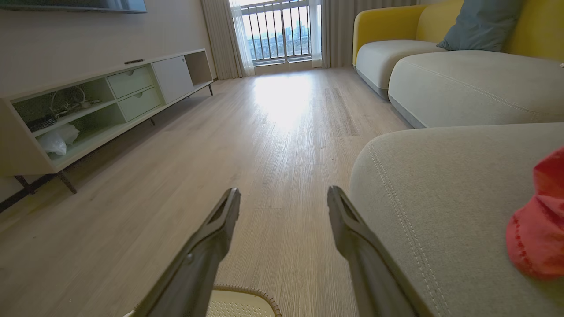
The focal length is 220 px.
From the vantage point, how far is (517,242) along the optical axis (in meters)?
0.197

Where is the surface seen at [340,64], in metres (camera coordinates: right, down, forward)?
(0.910, -1.461, 3.357)

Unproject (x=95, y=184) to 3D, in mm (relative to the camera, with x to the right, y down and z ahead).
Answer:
(-1007, 132, 1165)

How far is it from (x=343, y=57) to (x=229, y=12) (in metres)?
1.795

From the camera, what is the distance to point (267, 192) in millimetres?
910

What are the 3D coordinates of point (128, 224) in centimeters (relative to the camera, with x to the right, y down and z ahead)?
(-60.3, 25.4, 85.3)

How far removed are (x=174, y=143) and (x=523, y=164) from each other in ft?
5.326

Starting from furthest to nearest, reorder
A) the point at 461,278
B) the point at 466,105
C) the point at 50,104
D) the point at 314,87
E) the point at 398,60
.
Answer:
the point at 314,87
the point at 398,60
the point at 50,104
the point at 466,105
the point at 461,278

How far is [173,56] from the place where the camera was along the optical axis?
71.82 inches

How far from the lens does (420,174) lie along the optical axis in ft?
1.078

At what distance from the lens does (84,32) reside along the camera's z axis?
1.433m

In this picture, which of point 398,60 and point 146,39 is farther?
point 146,39

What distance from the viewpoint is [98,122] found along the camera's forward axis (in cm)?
141.0

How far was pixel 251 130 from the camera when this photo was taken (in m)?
1.531

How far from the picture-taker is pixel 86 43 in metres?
1.448

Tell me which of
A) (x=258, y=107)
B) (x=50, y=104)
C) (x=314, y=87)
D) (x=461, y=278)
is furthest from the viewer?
(x=314, y=87)

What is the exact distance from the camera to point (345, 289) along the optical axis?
53.5 cm

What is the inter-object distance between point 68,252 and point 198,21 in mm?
3252

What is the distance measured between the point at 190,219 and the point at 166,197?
0.760ft

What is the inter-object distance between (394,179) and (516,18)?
4.828 feet

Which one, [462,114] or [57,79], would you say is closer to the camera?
[462,114]

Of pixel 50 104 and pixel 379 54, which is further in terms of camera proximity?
pixel 379 54

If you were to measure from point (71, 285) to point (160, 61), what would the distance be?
1.562 meters
